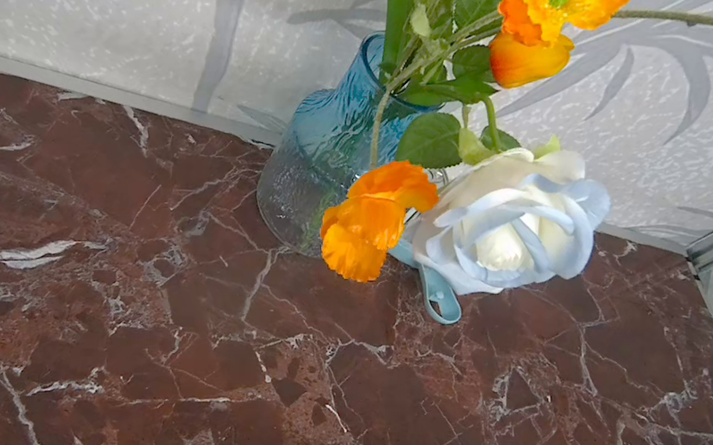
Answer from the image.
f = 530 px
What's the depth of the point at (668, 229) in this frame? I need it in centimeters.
91.5cm
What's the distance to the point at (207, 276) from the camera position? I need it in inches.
18.8in
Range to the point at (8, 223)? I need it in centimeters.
40.4cm
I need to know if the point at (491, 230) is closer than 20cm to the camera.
no
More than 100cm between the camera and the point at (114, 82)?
no
